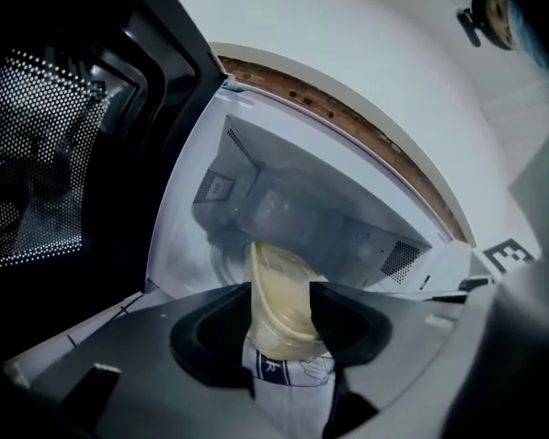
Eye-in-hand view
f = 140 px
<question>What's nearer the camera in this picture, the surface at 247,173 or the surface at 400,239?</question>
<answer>From the camera's viewpoint, the closer of the surface at 247,173 and the surface at 400,239 is the surface at 400,239.</answer>
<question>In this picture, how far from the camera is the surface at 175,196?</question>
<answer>The depth of the surface at 175,196 is 4.3 inches.</answer>
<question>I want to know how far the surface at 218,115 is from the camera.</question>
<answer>The surface at 218,115 has a depth from the camera of 3.9 inches.</answer>
